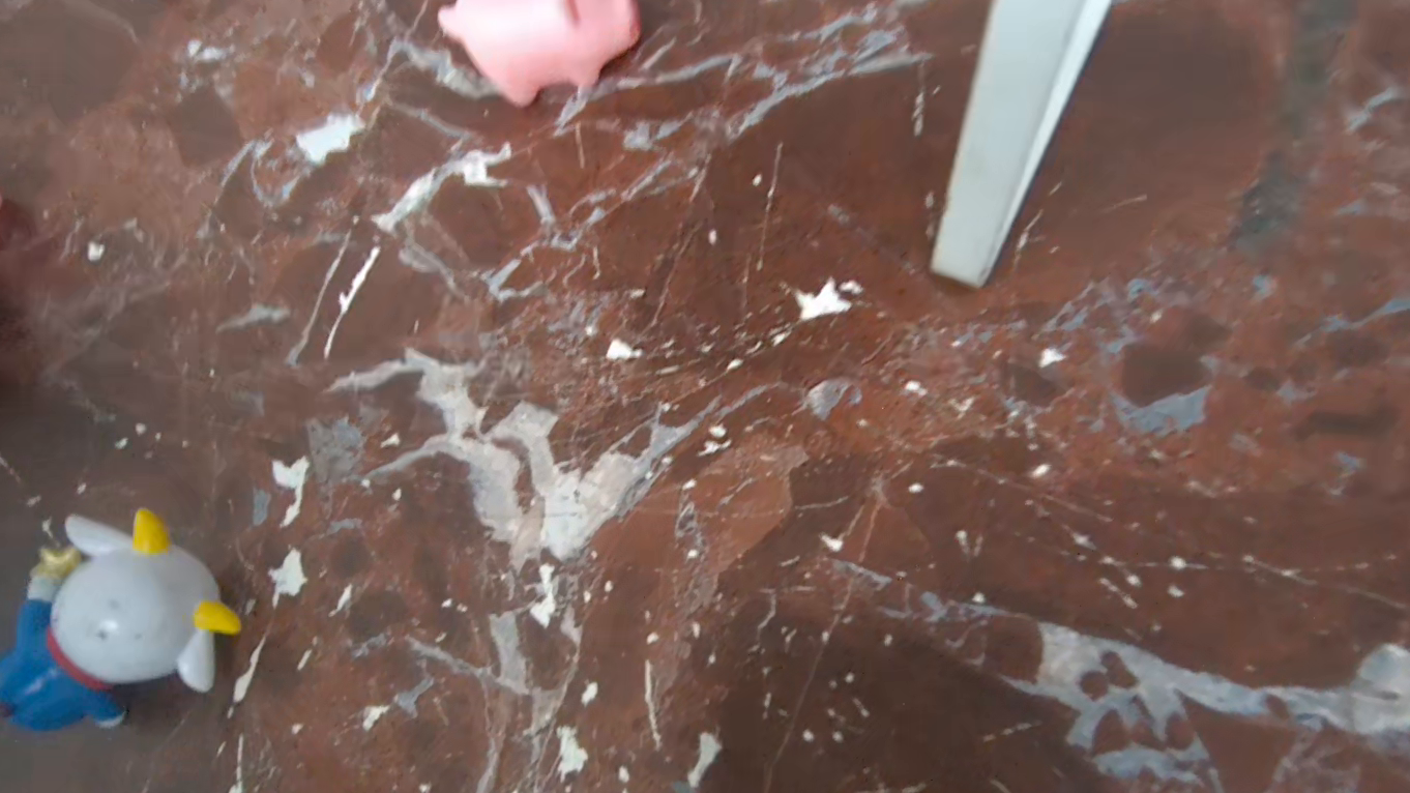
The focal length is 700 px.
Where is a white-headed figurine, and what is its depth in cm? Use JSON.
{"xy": [124, 614], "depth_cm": 15.0}
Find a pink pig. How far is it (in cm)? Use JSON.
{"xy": [546, 15], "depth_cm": 17.9}
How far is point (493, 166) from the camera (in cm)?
19.7
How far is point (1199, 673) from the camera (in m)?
0.133
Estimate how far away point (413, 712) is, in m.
0.155
